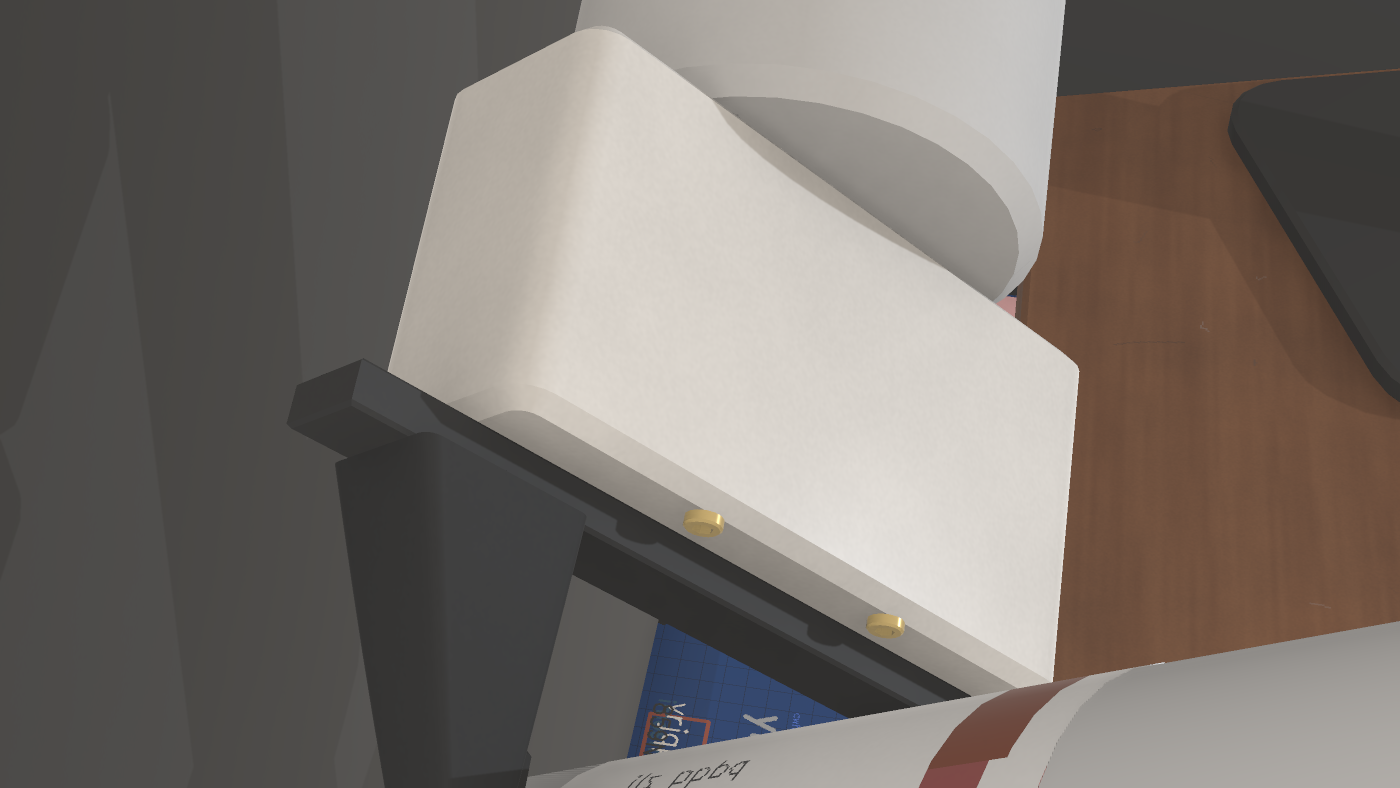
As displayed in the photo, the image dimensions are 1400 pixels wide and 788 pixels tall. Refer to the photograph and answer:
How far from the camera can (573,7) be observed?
80.8cm

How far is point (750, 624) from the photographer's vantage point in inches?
11.17

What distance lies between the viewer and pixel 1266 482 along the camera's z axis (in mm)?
647

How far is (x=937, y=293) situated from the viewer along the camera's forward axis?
310 mm

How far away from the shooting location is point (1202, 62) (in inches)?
25.87

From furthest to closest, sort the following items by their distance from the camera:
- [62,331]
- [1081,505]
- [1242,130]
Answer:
[1242,130] > [1081,505] > [62,331]

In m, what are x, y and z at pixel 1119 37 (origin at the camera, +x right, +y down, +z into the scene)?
(0.121, -0.102, 0.645)

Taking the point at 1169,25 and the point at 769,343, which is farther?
the point at 1169,25

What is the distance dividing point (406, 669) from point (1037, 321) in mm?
471

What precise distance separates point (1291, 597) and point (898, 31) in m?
0.366

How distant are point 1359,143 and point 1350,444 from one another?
0.461 ft

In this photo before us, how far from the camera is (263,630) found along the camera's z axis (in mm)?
508

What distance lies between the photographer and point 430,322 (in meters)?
0.271

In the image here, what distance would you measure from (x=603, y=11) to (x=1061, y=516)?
96 mm

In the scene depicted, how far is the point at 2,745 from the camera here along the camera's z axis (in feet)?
1.188

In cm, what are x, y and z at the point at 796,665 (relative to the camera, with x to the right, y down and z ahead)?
(1.3, 3.6, 29.4)

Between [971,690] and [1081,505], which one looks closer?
[971,690]

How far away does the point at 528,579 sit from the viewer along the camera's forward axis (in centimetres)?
25.4

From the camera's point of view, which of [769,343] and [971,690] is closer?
[769,343]

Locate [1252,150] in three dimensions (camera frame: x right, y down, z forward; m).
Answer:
(0.185, -0.082, 0.751)

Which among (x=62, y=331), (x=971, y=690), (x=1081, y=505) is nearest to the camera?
(x=971, y=690)

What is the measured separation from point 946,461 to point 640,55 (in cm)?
7.0

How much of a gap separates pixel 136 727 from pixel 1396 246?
1.476 ft
